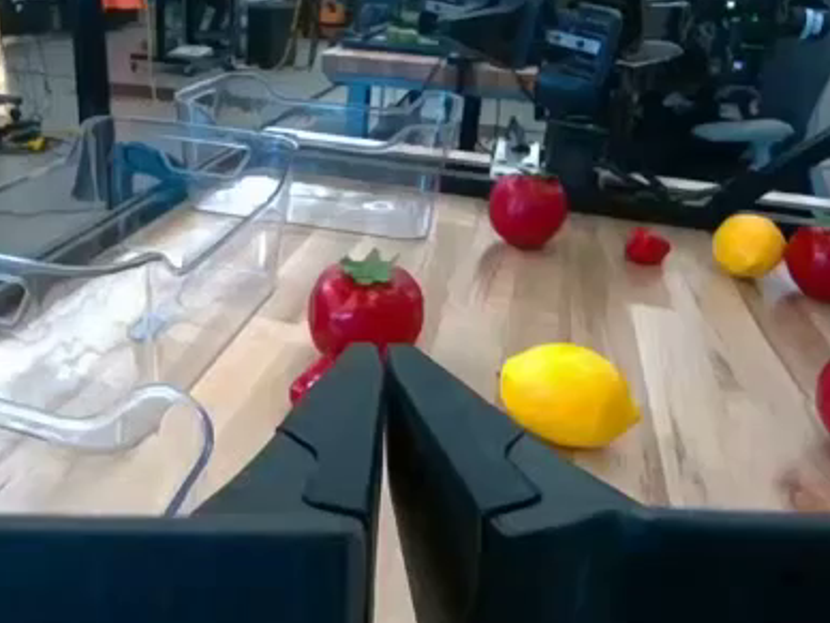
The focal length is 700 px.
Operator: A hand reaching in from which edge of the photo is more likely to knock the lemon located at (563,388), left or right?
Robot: right
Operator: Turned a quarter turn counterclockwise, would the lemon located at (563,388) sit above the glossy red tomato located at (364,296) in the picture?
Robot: yes
